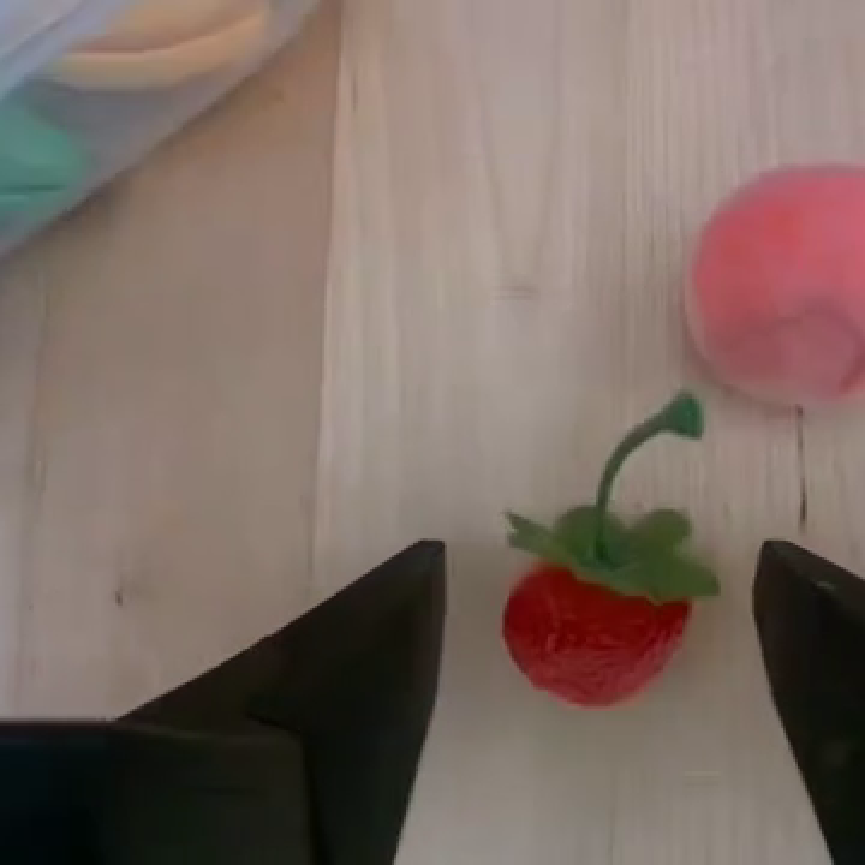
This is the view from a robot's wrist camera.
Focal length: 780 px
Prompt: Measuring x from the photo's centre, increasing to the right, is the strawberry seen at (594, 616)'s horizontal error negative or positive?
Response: positive

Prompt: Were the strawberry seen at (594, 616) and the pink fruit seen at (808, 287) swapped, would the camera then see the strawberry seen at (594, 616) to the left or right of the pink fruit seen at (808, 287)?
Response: right

